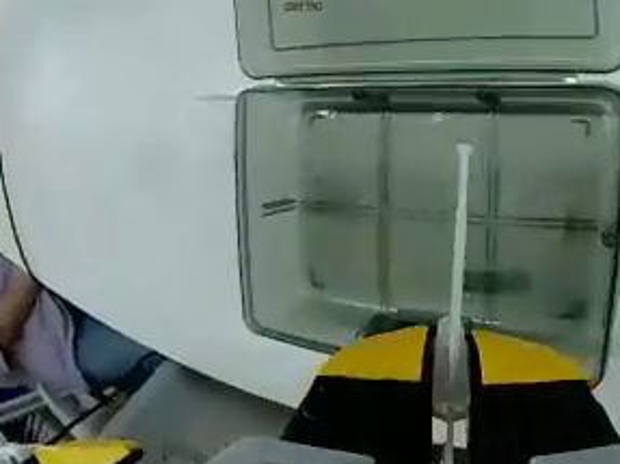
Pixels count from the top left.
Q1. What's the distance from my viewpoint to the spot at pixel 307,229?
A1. 248 mm

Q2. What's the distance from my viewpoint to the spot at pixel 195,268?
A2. 308 mm

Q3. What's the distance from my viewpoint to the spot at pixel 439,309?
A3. 218 mm

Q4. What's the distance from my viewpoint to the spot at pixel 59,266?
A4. 436 mm

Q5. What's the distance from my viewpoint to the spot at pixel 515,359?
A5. 90 mm

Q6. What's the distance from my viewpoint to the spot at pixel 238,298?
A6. 291 mm

